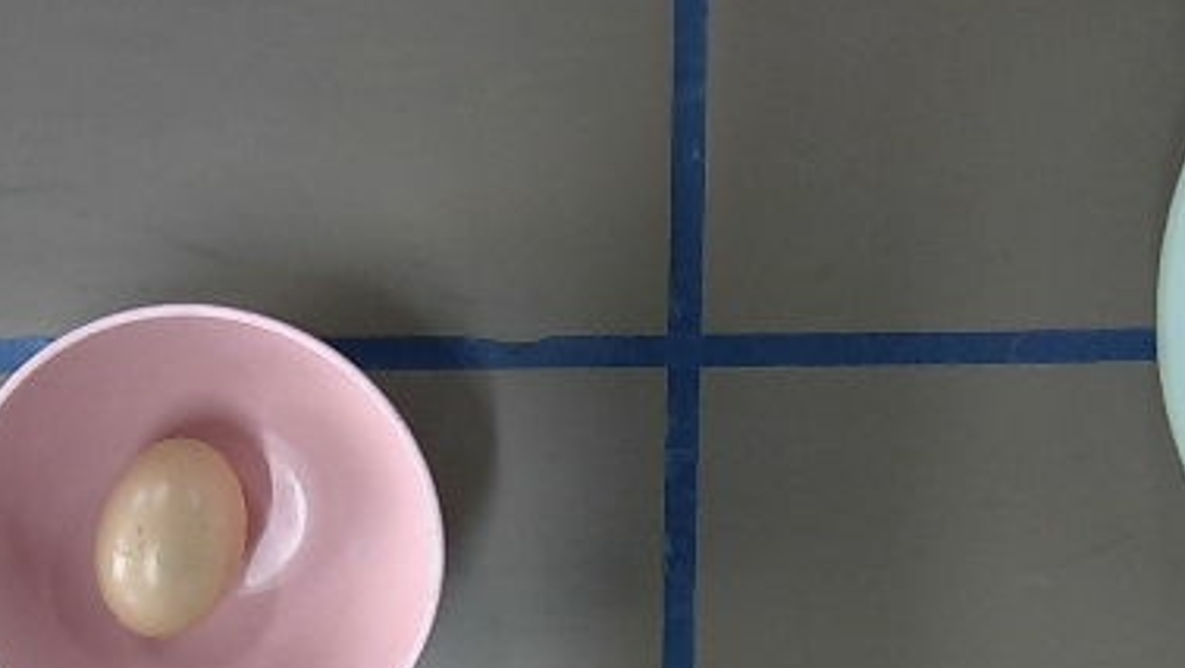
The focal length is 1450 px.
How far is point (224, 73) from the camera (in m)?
0.422
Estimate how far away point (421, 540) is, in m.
0.408
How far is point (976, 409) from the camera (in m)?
0.438
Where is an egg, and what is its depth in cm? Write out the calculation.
Location: (170, 522)
Edges: (170, 440), (170, 635)
Size in pixels = 635 − 440 = 195 px
Physical size ≈ 5.7 cm
Distance = focal length × physical size ÷ size in pixels = 1450 × 5.7 ÷ 195 = 42.4 cm
